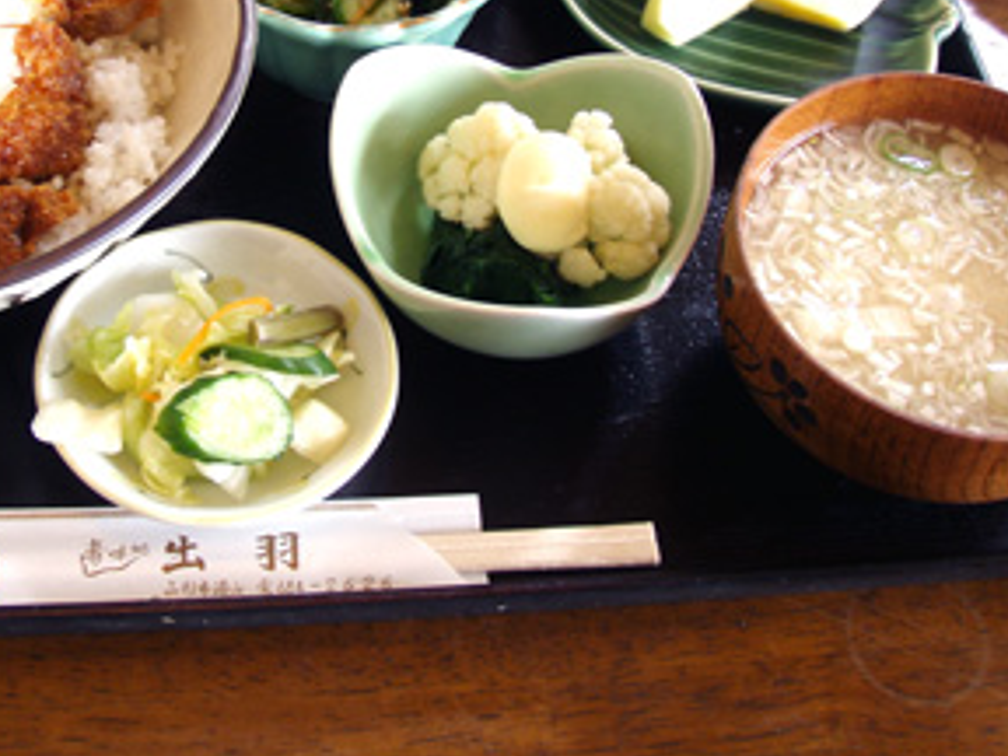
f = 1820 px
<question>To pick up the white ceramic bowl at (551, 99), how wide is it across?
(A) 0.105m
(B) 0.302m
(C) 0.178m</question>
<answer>A</answer>
